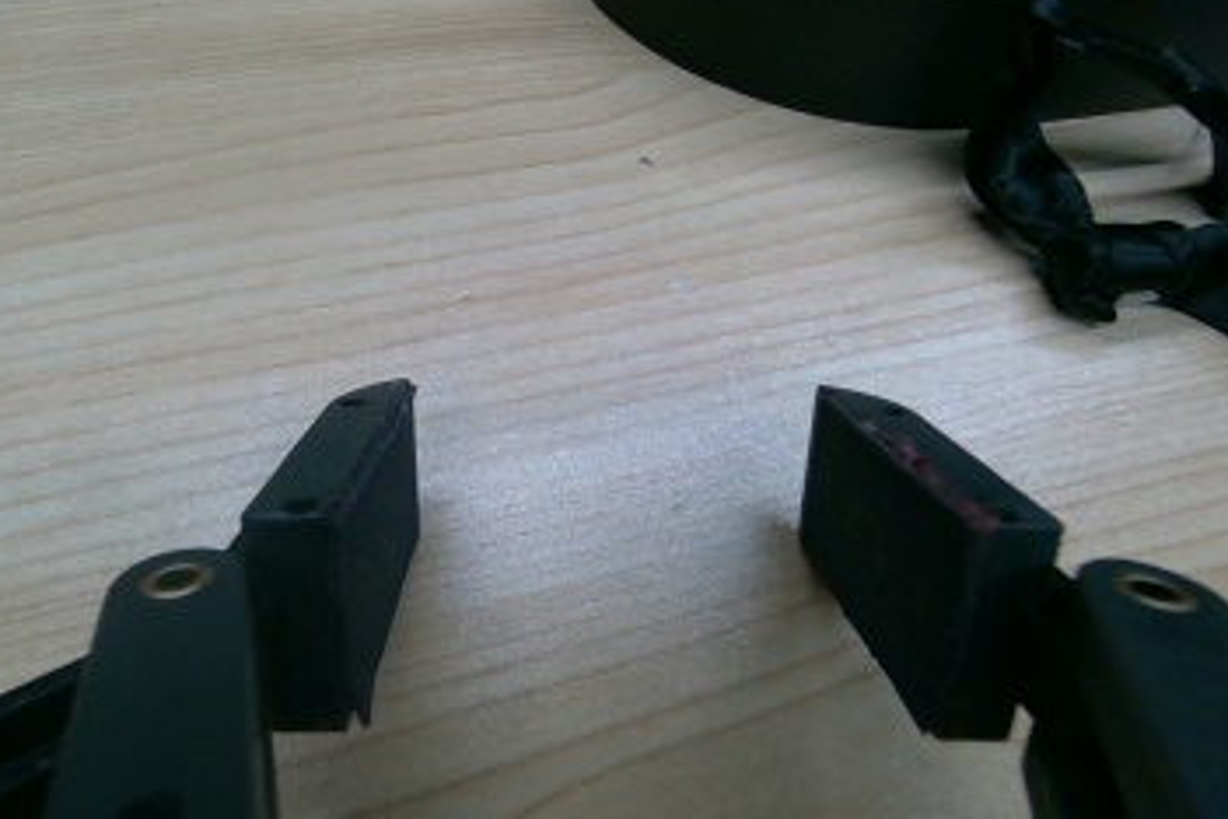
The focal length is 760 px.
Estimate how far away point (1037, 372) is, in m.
0.122
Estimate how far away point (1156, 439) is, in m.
0.116
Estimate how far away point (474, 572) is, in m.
0.105
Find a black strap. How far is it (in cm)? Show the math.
Pixel: (1212, 267)
Opposite edges: (1091, 319), (1203, 75)
Size in pixels = √((1203 − 1091)² + (319 − 75)²) = 268 px
True size ≈ 4.2 cm
Depth = focal length × true size ÷ size in pixels = 760 × 4.2 ÷ 268 = 11.9 cm
